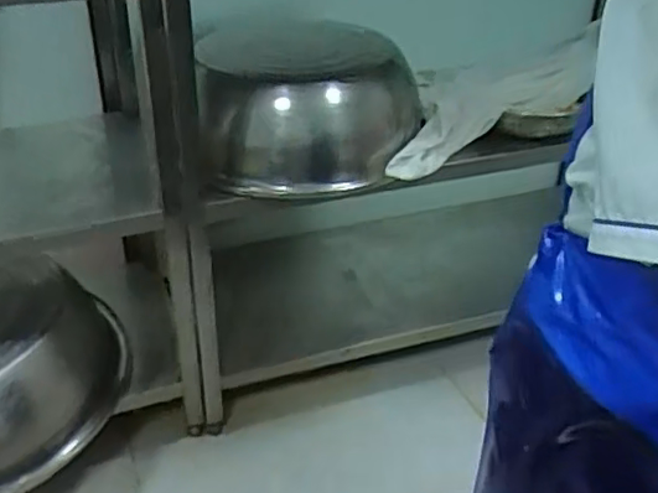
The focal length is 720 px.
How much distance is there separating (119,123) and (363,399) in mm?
908

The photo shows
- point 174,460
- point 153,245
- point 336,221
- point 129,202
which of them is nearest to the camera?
point 129,202

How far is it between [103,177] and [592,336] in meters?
1.138

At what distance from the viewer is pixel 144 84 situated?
137.7 cm

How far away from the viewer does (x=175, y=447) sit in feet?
5.386

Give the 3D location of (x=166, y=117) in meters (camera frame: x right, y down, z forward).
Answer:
(-0.328, -0.262, 1.419)

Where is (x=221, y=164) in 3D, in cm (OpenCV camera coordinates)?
(-23.3, -17.8, 152.3)

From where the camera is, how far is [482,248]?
191.7cm

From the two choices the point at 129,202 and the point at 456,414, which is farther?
the point at 456,414

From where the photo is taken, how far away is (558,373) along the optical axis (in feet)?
2.188

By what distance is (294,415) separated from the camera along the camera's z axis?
5.758 feet

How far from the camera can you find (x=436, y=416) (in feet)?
5.733

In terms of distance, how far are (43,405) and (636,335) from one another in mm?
1182

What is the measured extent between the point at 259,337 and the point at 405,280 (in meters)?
0.415

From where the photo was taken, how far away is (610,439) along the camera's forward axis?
0.645 metres

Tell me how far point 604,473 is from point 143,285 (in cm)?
139.9

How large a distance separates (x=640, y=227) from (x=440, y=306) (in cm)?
136.3

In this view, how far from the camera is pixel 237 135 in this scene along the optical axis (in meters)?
1.494

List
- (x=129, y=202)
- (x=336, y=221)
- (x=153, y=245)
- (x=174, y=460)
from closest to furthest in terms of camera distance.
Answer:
(x=129, y=202)
(x=174, y=460)
(x=153, y=245)
(x=336, y=221)

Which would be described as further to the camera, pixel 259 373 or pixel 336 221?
pixel 336 221

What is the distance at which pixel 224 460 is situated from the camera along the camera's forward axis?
1647mm

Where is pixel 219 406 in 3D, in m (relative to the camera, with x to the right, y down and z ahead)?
(-0.259, 0.377, 1.701)

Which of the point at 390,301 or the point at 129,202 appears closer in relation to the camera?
the point at 129,202
